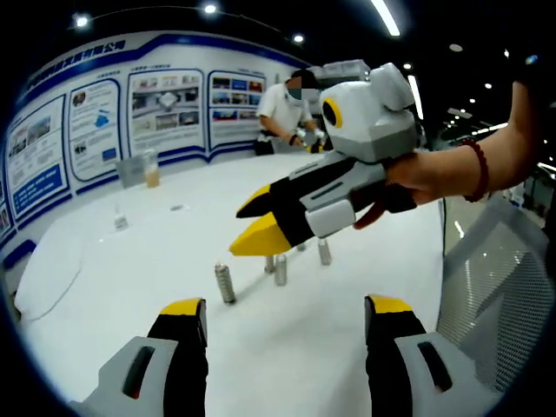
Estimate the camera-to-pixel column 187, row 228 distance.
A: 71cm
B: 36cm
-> B
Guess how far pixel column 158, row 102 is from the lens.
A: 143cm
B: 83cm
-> A
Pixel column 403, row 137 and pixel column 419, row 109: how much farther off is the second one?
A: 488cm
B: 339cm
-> B
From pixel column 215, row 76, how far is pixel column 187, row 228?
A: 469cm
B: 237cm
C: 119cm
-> B
